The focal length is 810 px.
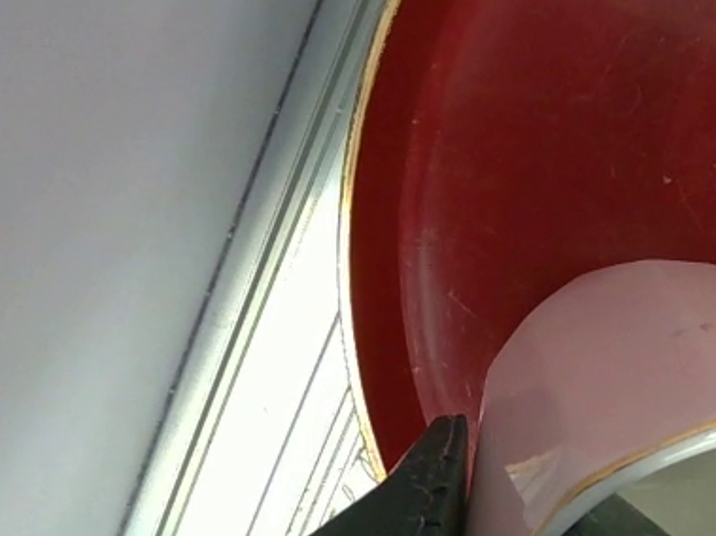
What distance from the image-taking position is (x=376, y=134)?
0.183 metres

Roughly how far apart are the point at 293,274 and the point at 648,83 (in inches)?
4.71

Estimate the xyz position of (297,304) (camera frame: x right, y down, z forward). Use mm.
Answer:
(-17, 11, 254)

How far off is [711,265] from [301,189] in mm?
123

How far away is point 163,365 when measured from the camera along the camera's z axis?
264mm

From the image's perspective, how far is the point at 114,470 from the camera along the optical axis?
269 mm

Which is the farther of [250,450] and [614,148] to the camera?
[250,450]

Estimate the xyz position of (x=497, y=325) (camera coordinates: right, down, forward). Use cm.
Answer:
(3.5, 1.4, 20.0)

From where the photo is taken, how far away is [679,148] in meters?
0.186

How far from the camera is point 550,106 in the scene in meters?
0.190

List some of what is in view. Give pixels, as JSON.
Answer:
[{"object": "pale pink mug", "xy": [652, 363]}]

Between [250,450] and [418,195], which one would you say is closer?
[418,195]

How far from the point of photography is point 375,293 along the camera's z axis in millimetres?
190

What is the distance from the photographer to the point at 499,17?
0.188 metres

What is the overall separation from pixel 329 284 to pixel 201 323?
0.045 meters

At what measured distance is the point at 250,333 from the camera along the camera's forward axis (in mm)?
261

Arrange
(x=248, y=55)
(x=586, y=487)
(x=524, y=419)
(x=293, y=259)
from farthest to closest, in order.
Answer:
(x=293, y=259) > (x=248, y=55) > (x=524, y=419) > (x=586, y=487)

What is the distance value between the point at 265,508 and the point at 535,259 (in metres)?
0.124
